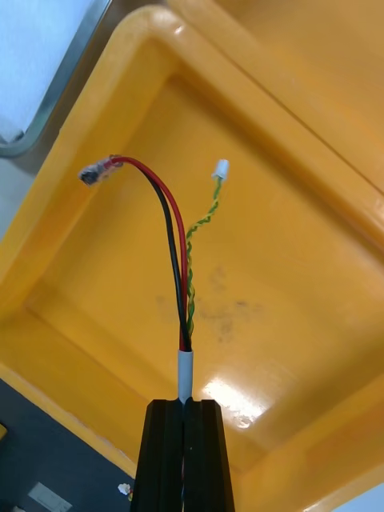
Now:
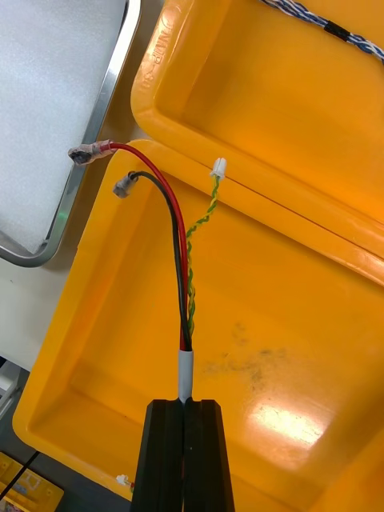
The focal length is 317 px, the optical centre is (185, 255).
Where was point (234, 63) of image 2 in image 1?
out of view
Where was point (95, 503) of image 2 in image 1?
[36, 443]
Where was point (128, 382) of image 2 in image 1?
[89, 312]
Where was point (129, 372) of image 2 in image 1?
[92, 301]
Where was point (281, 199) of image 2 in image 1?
[304, 116]
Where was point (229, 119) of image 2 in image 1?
[261, 28]
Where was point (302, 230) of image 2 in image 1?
[319, 157]
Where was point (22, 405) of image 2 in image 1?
out of view
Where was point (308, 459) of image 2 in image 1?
[259, 421]
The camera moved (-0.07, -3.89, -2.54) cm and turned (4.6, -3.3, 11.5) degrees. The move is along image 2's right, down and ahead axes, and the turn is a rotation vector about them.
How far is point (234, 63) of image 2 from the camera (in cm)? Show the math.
Match in image 1: out of view, so can't triangulate
Estimated depth ~ 23.5 cm
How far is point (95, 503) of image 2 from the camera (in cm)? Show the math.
Match in image 1: (36, 443)
Lens distortion: too large to triangulate
Estimated depth ~ 165.9 cm
